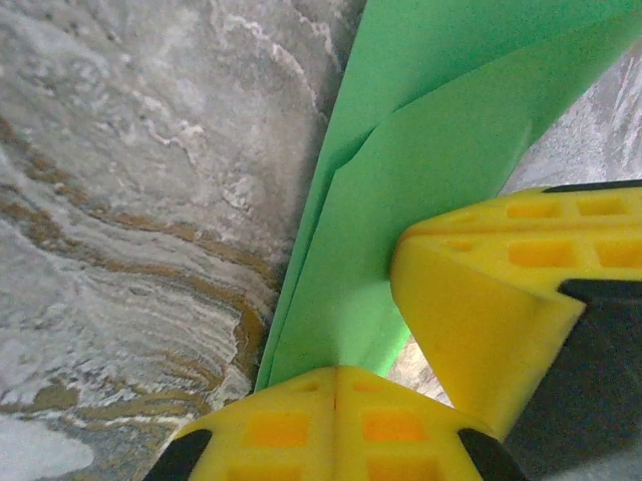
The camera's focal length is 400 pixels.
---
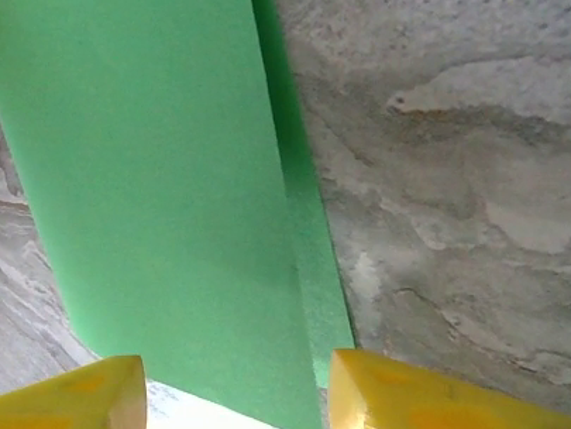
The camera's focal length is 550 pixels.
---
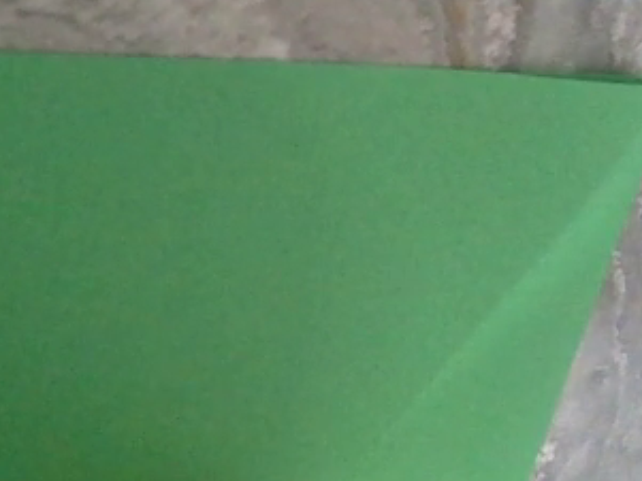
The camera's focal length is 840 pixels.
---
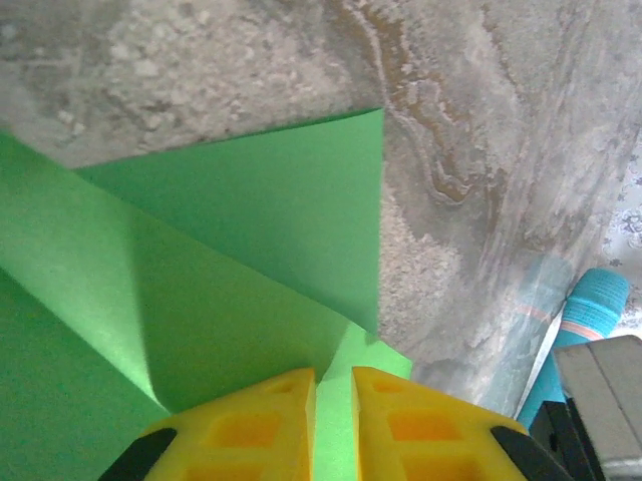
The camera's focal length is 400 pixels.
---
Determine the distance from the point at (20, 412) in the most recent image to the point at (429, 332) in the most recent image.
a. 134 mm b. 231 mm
a.
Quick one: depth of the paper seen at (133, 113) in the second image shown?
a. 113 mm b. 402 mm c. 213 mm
a.
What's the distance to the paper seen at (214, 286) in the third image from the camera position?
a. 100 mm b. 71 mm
b.
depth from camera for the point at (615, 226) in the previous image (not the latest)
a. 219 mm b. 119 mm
b.
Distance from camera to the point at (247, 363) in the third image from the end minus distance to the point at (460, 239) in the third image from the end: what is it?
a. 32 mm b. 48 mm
b.
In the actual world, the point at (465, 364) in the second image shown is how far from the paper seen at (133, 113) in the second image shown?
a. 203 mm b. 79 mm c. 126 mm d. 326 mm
b.
